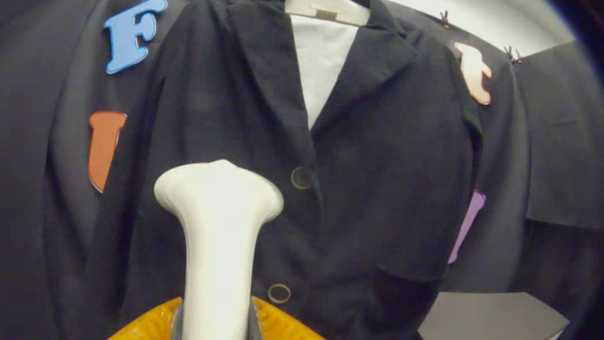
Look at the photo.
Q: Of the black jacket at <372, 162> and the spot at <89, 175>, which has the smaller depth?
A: Looks like the black jacket at <372, 162>.
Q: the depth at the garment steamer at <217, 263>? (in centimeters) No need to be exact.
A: 11 cm from the camera.
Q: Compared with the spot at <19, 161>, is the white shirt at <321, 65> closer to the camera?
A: yes
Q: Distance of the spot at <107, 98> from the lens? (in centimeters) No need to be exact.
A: Estimated at 69 cm.
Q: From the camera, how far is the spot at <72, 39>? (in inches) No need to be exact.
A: Close to 23 in.
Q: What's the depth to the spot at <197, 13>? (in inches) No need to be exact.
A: I'd estimate 11 in.
